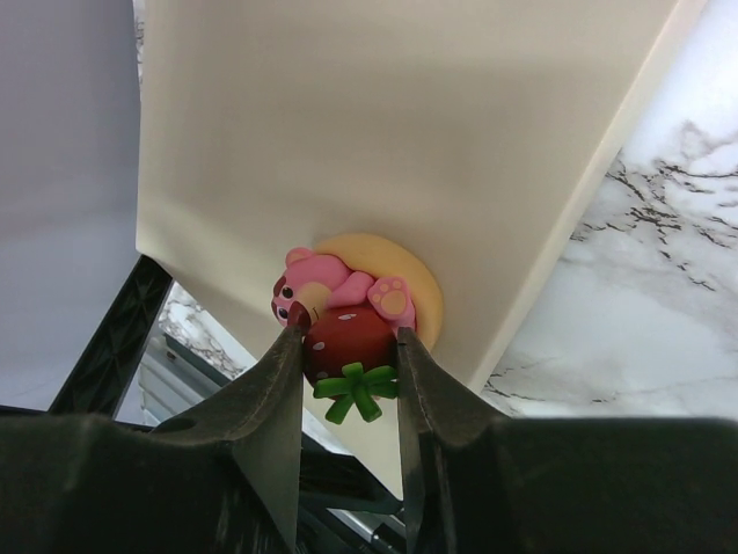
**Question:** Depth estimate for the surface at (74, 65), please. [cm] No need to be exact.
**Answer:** 30 cm

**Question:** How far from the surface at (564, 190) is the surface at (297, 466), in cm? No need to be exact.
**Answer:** 10 cm

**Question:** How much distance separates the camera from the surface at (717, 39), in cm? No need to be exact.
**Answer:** 12 cm

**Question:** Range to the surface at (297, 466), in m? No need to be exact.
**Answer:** 0.09 m

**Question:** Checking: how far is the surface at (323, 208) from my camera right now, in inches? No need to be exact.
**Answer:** 8 in

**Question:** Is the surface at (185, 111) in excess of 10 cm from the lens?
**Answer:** yes

